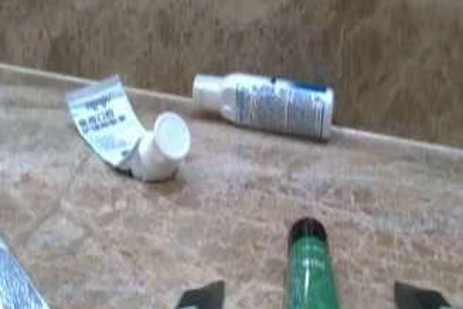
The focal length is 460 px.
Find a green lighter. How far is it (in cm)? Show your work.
Position in the image: (313, 291)
Edges: (286, 284), (336, 284)
Size in pixels = 336 - 286 = 50 px
Physical size ≈ 2.5 cm
Depth = focal length * physical size / size in pixels = 460 * 2.5 / 50 = 23.0 cm
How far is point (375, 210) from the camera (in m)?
0.349
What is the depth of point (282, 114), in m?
0.446
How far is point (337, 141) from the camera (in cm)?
46.0
